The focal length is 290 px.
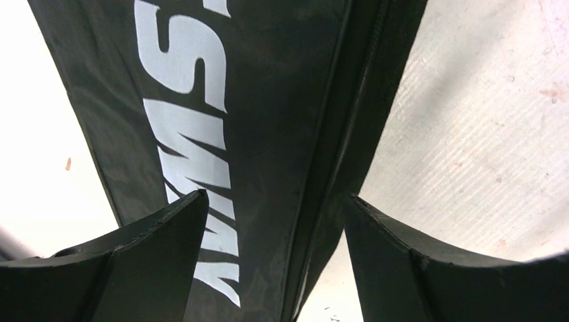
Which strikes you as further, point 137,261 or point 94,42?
point 94,42

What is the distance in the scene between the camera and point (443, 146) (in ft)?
0.543

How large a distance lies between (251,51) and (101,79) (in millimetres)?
89

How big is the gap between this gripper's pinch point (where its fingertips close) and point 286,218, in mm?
54

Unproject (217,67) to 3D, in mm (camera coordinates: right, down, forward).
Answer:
(-35, -52, 155)

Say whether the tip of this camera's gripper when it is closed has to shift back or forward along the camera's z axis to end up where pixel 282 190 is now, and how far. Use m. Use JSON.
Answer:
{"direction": "forward", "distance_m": 0.040}

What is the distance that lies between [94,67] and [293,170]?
129mm

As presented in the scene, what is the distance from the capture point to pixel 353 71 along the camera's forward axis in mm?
150

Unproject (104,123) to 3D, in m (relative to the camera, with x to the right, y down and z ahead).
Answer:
(-0.111, -0.025, 0.179)

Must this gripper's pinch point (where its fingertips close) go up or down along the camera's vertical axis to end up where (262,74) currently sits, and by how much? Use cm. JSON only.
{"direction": "up", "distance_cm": 6.5}

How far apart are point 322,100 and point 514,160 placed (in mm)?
116

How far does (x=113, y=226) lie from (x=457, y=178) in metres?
0.244

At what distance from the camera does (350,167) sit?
0.177m

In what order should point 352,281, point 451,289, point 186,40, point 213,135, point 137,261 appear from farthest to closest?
point 352,281, point 213,135, point 186,40, point 137,261, point 451,289

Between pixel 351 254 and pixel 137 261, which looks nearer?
pixel 137 261

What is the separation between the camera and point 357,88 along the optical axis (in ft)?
0.506

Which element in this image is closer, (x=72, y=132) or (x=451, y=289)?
(x=451, y=289)

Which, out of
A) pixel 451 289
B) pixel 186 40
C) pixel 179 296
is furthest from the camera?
pixel 186 40

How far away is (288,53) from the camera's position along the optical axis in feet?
0.487

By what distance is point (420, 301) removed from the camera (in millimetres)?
64

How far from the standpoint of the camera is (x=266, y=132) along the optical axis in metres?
0.171

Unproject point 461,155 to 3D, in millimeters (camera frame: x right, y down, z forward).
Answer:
(104, -5, 167)

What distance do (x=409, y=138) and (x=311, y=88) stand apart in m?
0.063

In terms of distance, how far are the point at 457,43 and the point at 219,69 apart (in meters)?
0.120

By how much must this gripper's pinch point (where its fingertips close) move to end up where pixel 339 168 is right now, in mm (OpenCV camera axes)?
(40, -14, 29)

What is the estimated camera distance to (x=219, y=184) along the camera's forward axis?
0.192m

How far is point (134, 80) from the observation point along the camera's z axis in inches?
6.34
